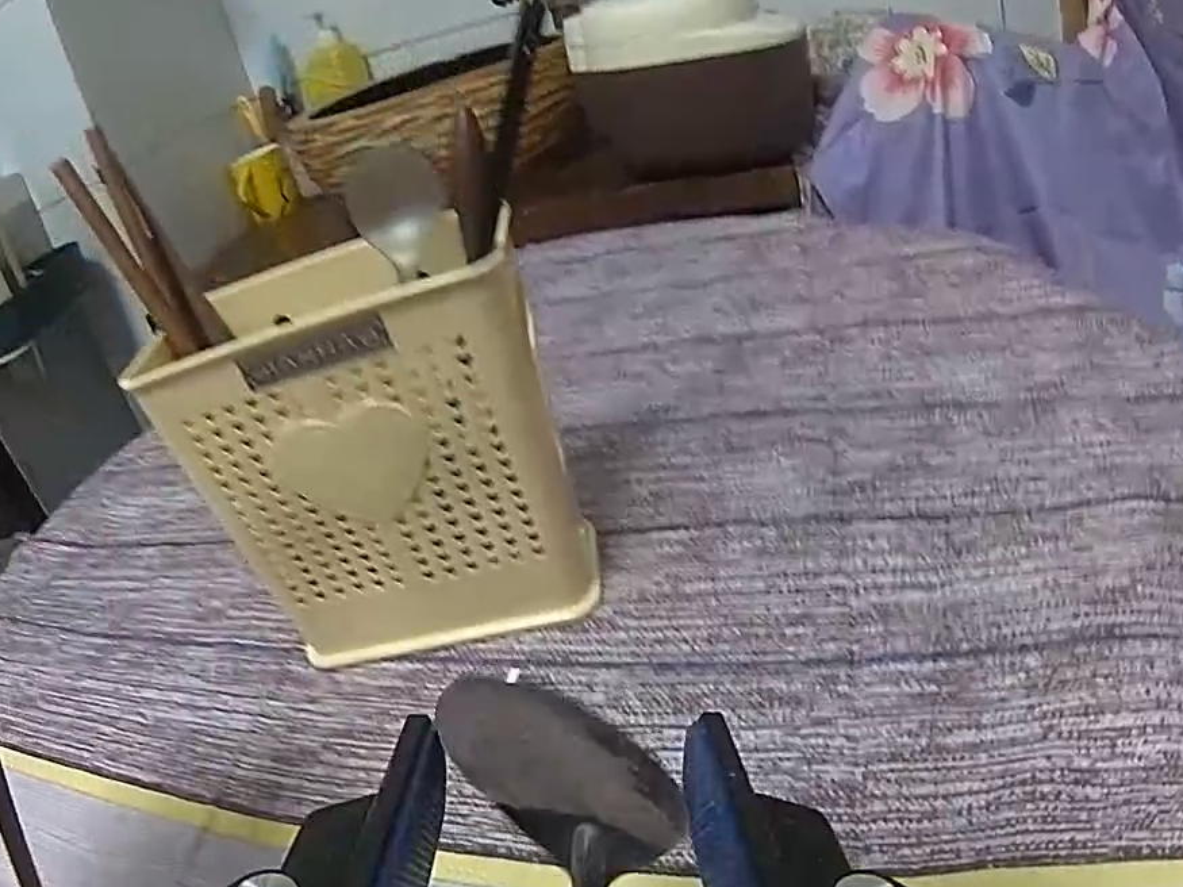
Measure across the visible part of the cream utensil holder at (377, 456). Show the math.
Physical size ≈ 16.9 cm
Edge pixels: (304, 260), (409, 652)
Size in the image = √((409 − 304)² + (652 − 260)²) = 406 px
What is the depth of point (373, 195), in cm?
27.9
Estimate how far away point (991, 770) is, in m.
0.23
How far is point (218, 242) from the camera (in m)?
1.10
